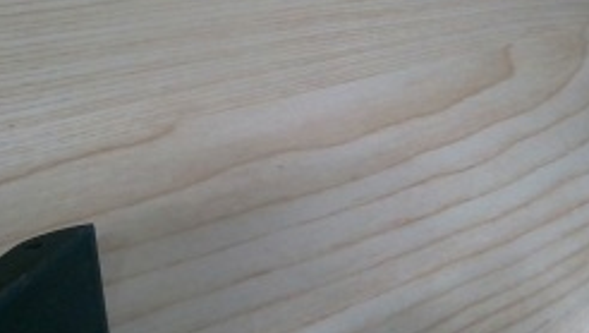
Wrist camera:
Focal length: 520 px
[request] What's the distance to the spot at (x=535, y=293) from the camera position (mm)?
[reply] About 146 mm.
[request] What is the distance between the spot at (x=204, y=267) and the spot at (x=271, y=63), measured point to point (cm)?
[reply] About 8 cm.
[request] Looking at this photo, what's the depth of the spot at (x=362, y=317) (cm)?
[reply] About 12 cm.
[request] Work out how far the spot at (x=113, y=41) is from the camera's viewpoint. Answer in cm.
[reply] About 15 cm.
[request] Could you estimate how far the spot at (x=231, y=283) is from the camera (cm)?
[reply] About 12 cm.
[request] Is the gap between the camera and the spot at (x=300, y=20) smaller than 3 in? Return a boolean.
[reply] False
